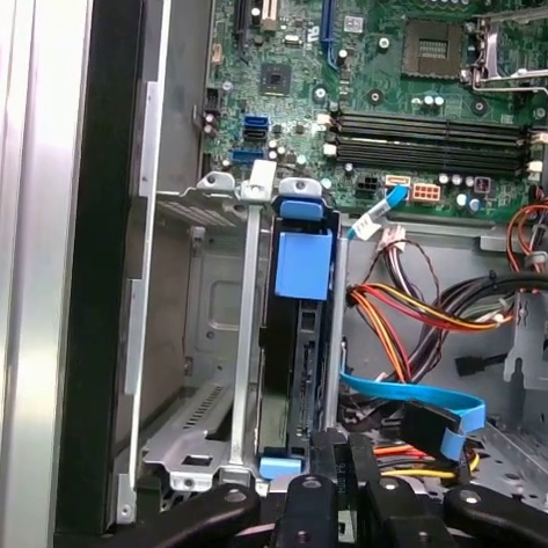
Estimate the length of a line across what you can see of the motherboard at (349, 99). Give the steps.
True size: about 24.4 cm
Endpoints: (206, 94), (547, 108)
Apparent size = sqrt((547 - 206)^2 + (108 - 94)^2) = 341 px
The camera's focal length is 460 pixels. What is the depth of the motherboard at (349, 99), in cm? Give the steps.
Depth = focal length * true size / apparent size = 460 * 24.4 / 341 = 32.9 cm
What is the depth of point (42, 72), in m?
0.346
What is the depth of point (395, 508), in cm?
9.8
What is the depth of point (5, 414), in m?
0.347
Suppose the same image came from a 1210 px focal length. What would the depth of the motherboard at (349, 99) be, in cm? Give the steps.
Depth = focal length * true size / apparent size = 1210 * 24.4 / 341 = 86.6 cm
